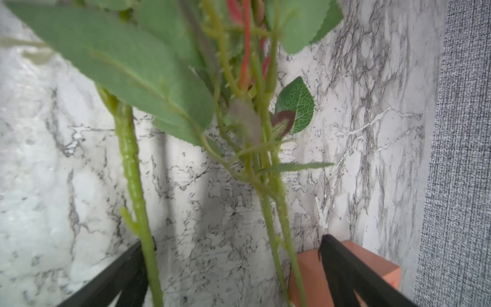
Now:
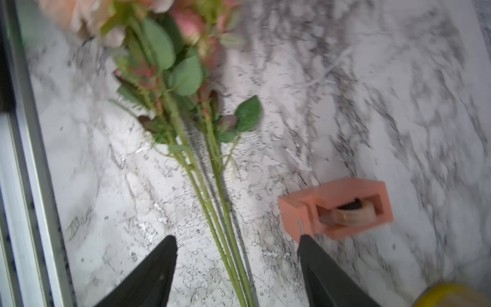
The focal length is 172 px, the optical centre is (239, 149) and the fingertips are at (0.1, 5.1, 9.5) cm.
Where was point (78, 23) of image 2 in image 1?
out of view
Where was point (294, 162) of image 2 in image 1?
[317, 215]
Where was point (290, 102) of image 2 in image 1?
[333, 145]
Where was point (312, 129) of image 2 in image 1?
[339, 182]
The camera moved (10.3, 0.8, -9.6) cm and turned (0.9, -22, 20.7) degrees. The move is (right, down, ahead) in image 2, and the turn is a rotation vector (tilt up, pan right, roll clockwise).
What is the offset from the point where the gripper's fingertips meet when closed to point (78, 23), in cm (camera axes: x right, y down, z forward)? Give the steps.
In image 1: out of view, so can't triangulate
Estimated depth ≈ 15.3 cm
Right of the camera ≈ -14.4 cm
Down from the camera ≈ -10.5 cm
From the fingertips = (right, down, depth) - fingertips = (-14.4, -10.5, 15.3) - (0.1, 5.1, 9.5) = (-14.5, -15.6, 5.8) cm
Between the fingers? no
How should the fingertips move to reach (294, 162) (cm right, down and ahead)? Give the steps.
In image 1: (317, 215)
Lens distortion: small
Corrected for the turn = (317, 215) rotated by (-0.9, 22, -20.7) degrees = (449, 184)
Disparity in x = 449 - 294 = 155 px
Pixels from centre = 449 - 239 = 210 px
Depth = (focal length * move right - pixels from centre * move ahead) / disparity = (172 * 10.3 - 210 * (-9.6)) / 155 = (1771.6 - (-2016)) / 155 = 3787.6 / 155 = 24.4 cm
Right of the camera = (x - centre x) * depth / focal length = (294 - 239) * 24.4 / 172 = 7.8 cm
Down from the camera = (y - centre y) * depth / focal length = (162 - 149) * 24.4 / 172 = 1.8 cm
From the fingertips = (right, down, depth) - fingertips = (7.8, 1.8, 24.4) - (0.1, 5.1, 9.5) = (7.7, -3.3, 14.9) cm
Between the fingers? no
